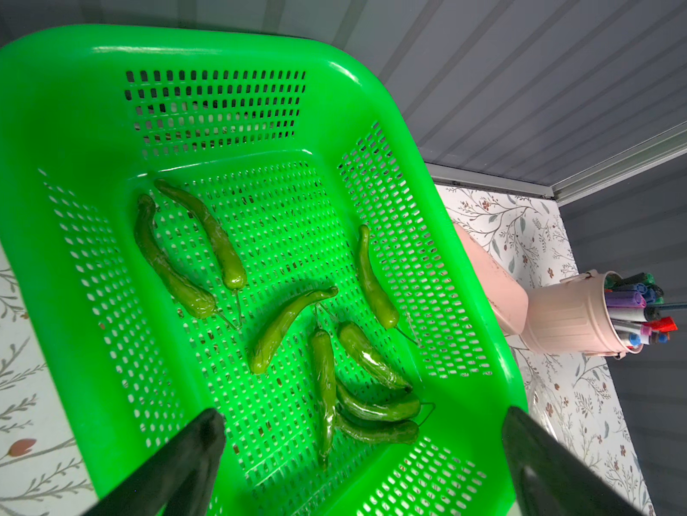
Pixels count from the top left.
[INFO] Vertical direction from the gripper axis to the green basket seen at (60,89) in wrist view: Up
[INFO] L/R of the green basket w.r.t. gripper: Left
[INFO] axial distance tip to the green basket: 11.3 centimetres
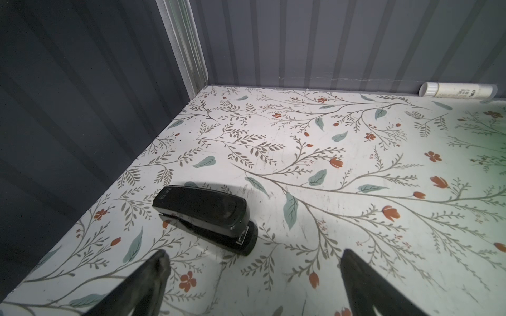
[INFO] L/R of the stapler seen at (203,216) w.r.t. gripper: Left
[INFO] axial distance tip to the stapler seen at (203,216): 4.9 centimetres
